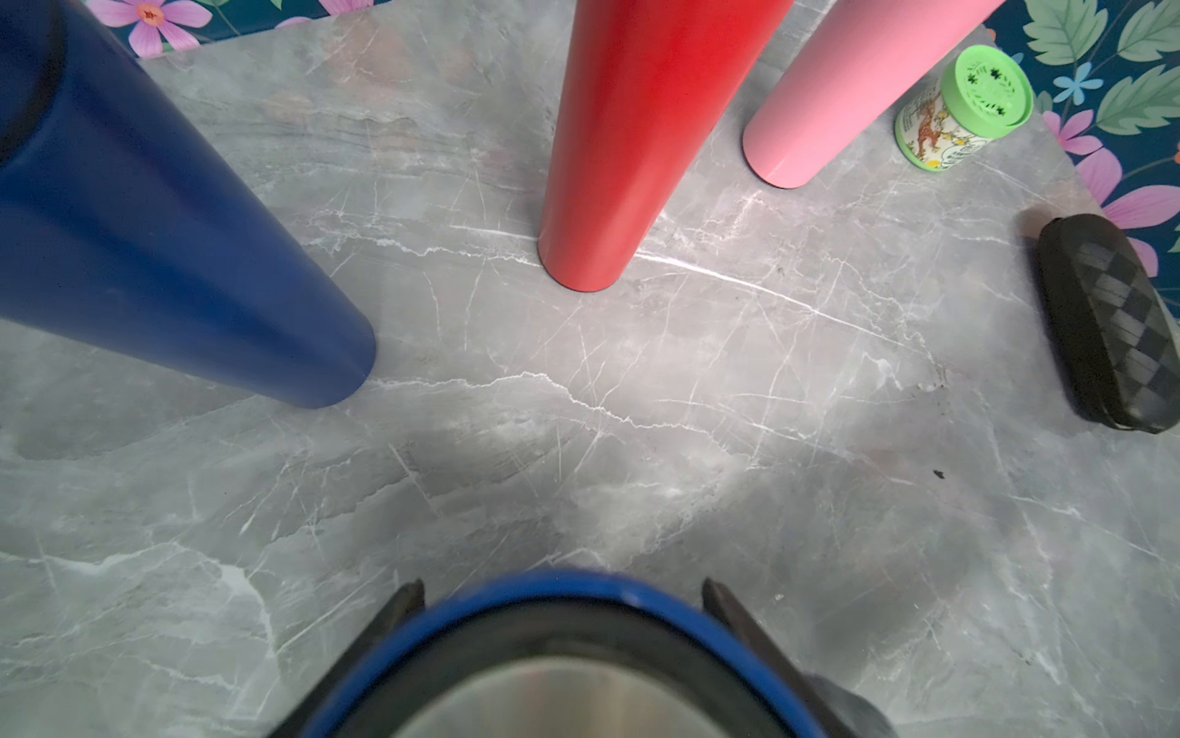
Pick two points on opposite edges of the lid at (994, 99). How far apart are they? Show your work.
True span ≈ 6.3 cm
Opposite edges: (955, 60), (1020, 125)
Span in pixels = √((1020 - 955)² + (125 - 60)²) = 92 px
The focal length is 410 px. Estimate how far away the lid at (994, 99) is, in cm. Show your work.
Depth = focal length · true span / span in pixels = 410 · 6.3 / 92 = 28.1 cm
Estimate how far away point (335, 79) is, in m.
0.277
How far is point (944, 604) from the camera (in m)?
0.270
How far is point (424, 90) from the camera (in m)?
0.284
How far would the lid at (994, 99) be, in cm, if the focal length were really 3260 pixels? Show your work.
Depth = focal length · true span / span in pixels = 3260 · 6.3 / 92 = 223.2 cm
